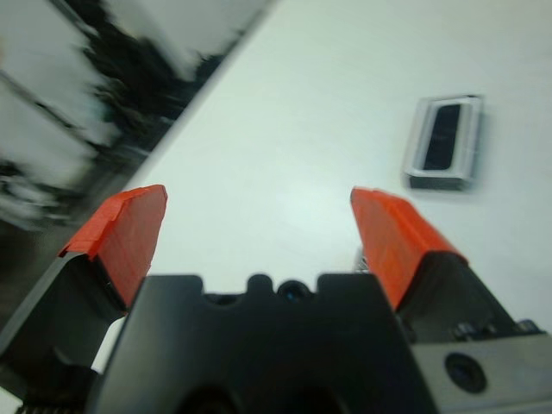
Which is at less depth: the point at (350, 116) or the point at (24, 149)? The point at (350, 116)
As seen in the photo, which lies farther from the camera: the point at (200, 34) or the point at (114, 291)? The point at (200, 34)
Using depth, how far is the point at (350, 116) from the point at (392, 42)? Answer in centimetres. Roughly 17.0 cm
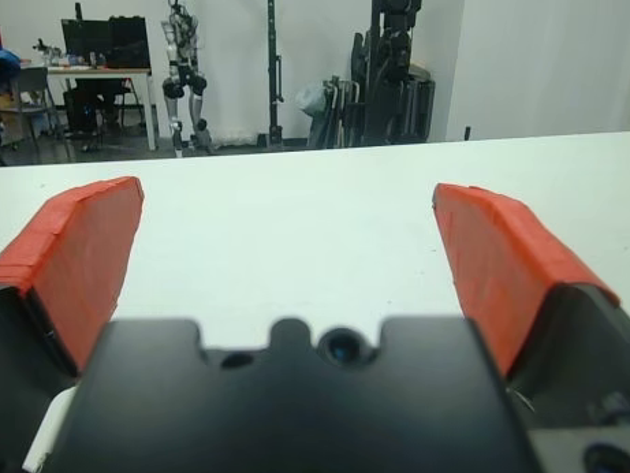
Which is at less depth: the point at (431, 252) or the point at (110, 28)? The point at (431, 252)
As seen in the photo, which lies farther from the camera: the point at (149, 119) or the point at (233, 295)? The point at (149, 119)
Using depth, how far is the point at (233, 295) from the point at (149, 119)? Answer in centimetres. Roughly 341.1 cm
